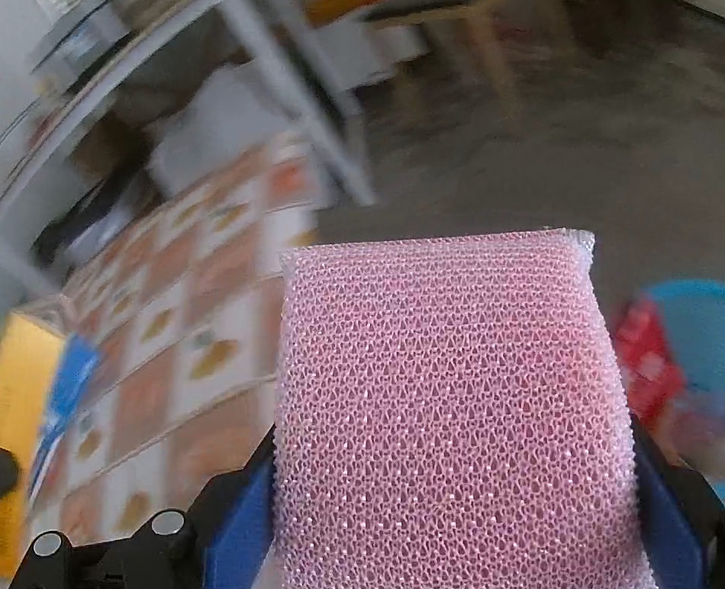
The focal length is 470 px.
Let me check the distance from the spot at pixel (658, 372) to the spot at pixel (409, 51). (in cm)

About 162.4 centimeters.

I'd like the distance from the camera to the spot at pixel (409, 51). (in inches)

About 66.9 inches.

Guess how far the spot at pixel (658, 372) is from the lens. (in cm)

About 49.4 centimeters.

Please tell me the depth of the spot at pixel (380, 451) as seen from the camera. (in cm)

About 9.6 centimeters.

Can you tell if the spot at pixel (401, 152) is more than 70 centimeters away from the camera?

Yes.

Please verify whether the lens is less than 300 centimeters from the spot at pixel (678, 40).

Yes.

